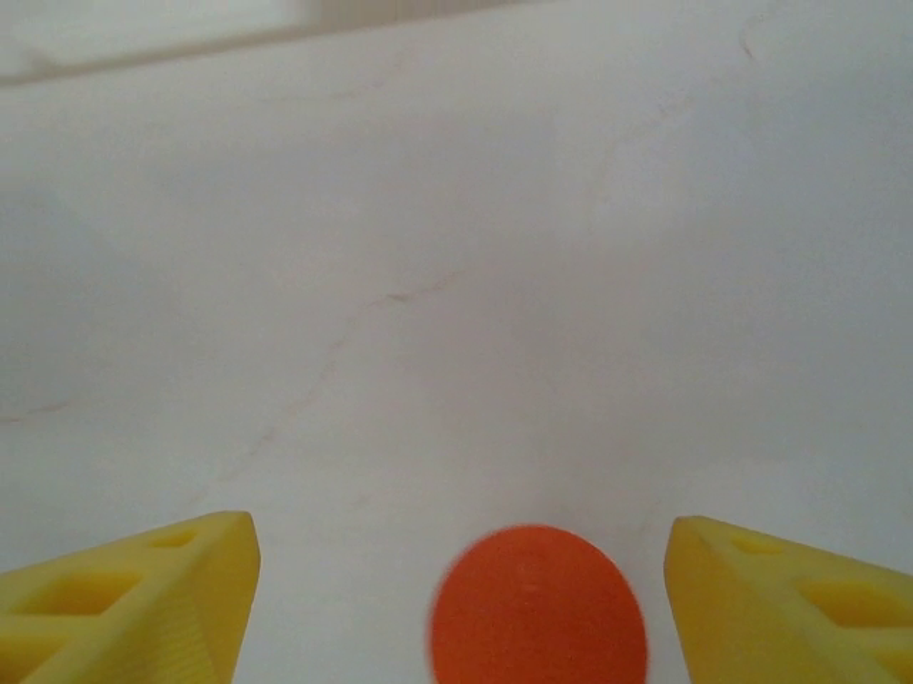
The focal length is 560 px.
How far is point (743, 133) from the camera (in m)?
0.306
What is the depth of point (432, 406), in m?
0.271
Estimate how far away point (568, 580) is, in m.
0.125
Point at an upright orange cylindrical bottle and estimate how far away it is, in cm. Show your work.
Location: (538, 604)
Opposite edges: (434, 604), (638, 604)
Apparent size = 638 − 434 = 204 px
Real size ≈ 4.6 cm
Depth = focal length × real size ÷ apparent size = 560 × 4.6 ÷ 204 = 12.6 cm
